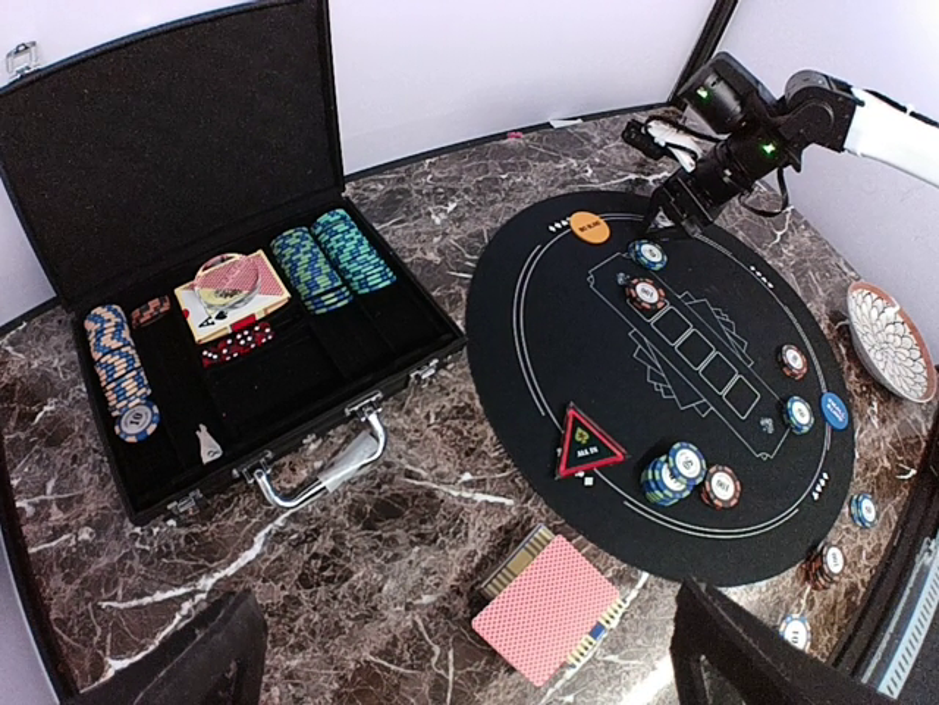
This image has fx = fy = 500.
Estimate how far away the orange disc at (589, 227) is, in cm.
58.5
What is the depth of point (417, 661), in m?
0.299
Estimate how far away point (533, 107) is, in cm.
67.4
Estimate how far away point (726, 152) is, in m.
0.434
